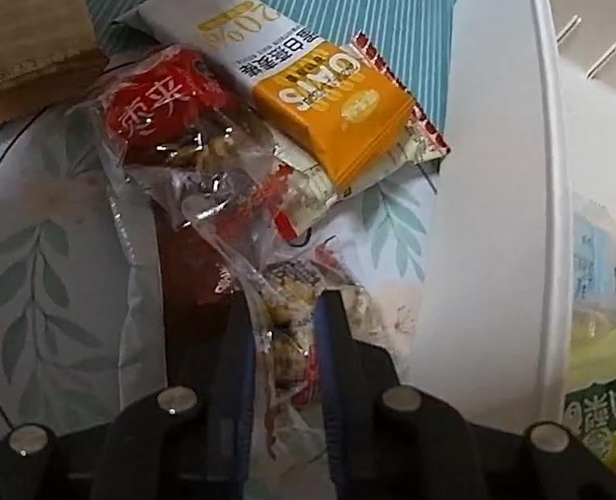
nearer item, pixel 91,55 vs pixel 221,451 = pixel 221,451
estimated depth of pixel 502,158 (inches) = 6.1
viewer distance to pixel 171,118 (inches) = 5.9
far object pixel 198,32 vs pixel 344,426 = pixel 198,32
